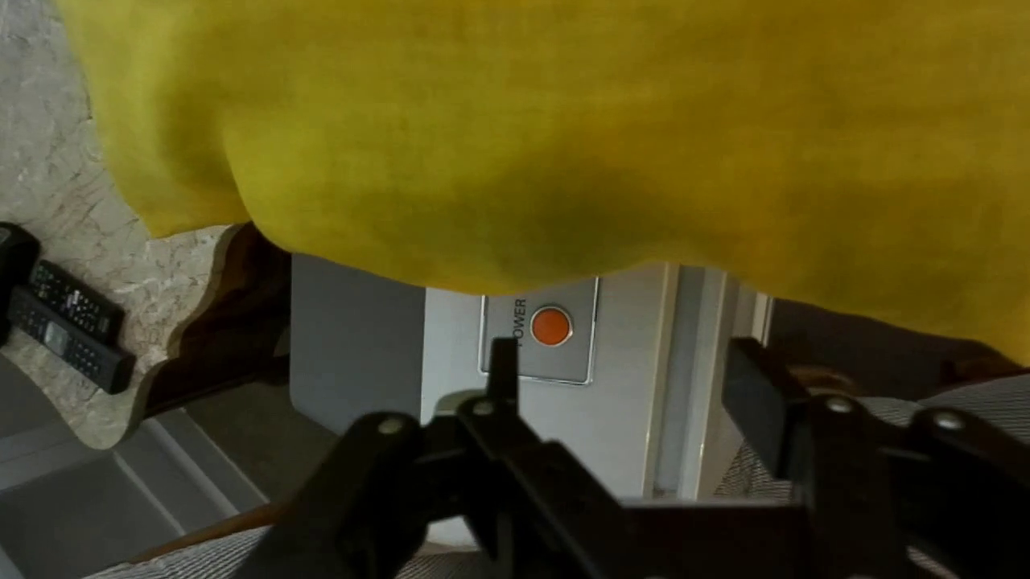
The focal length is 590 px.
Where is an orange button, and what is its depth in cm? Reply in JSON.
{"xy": [551, 326], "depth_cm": 24.4}
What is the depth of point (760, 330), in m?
0.361
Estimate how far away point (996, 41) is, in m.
0.110
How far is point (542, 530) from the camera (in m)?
0.086
